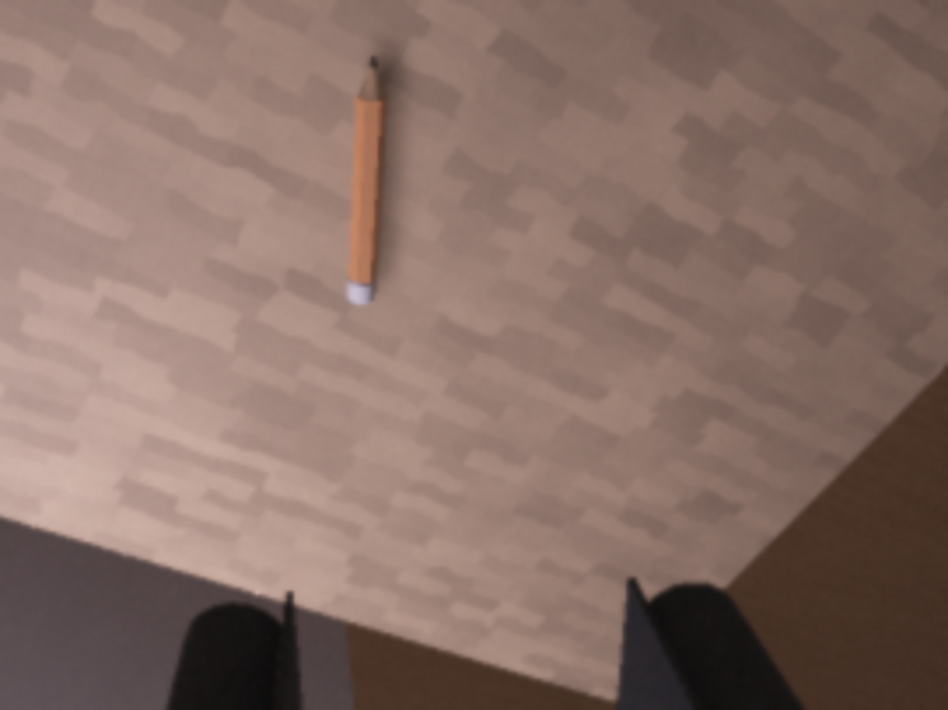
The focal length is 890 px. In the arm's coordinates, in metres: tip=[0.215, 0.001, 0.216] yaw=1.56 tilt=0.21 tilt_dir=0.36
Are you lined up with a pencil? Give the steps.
Pencil: pixel (365, 187)
Going straight down, the gripper lands at: (324, 84)
Gap right in the picture ≈ 0.012 m
Gap up in the picture ≈ -0.035 m
Picture right, in the arm's axes = (cos(yaw), sin(yaw)) = (cos(1.56), sin(1.56)) = (0.011, 1.000)
Picture up, in the arm's axes = (-sin(yaw), cos(yaw)) = (-1.000, 0.011)
Move = gap right × picture right + gap up × picture up = 0.012 × (0.011, 1.000) + (-0.035) × (-1.000, 0.011) = (0.035, 0.012) m
Goal = tip + move = (0.215, 0.001) + (0.035, 0.012) = (0.250, 0.013) m
Distance to move = √(0.035² + 0.012²) = 0.037 m
Lined up (within 0.02 m)? 0.037 ≥ 0.02, so no
